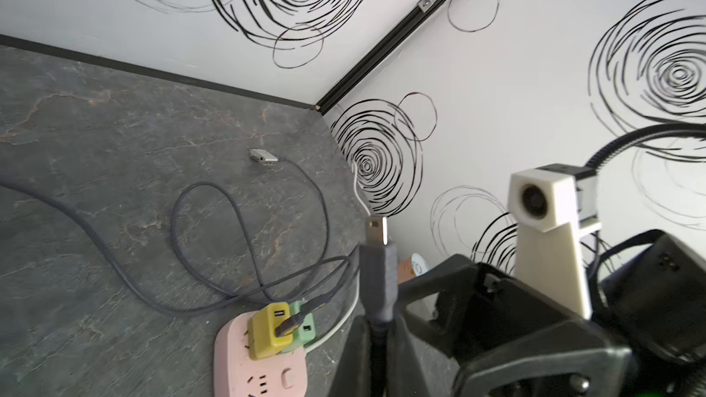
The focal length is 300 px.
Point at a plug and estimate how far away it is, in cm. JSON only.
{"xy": [265, 345], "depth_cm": 30.2}
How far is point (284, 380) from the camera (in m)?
0.33
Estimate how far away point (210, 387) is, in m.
0.30
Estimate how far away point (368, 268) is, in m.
0.09
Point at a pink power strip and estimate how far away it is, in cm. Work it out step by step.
Location: (262, 387)
Endpoints: (213, 365), (305, 365)
Size in the image = 305 − 213 = 92 px
Physical size ≈ 10.1 cm
Depth = focal length × physical size ÷ size in the image = 300 × 10.1 ÷ 92 = 32.9 cm
